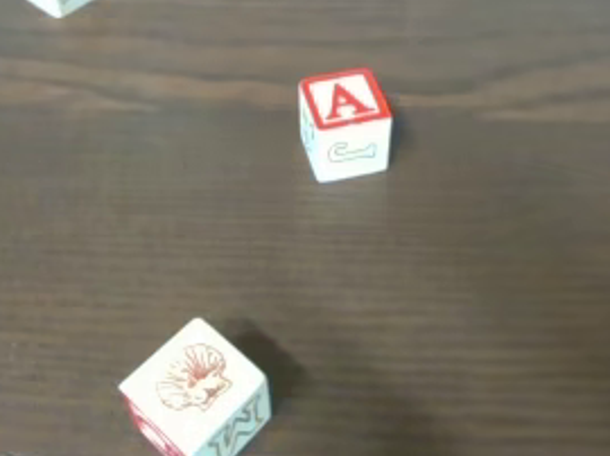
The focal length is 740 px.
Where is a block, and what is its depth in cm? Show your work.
Location: (195, 393)
Opposite edges: (153, 355), (244, 446)
Size in the image = sqrt((244 - 153)^2 + (446 - 355)^2) = 129 px
Real size ≈ 3.8 cm
Distance from the camera = focal length * real size / size in the image = 740 * 3.8 / 129 = 21.8 cm
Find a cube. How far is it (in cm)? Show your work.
Location: (344, 116)
Opposite edges: (335, 74), (356, 176)
Size in the image = sqrt((356 - 335)^2 + (176 - 74)^2) = 104 px
Real size ≈ 4.1 cm
Distance from the camera = focal length * real size / size in the image = 740 * 4.1 / 104 = 29.2 cm
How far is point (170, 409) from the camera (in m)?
0.200
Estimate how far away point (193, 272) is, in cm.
26.5
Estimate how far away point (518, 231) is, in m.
0.278
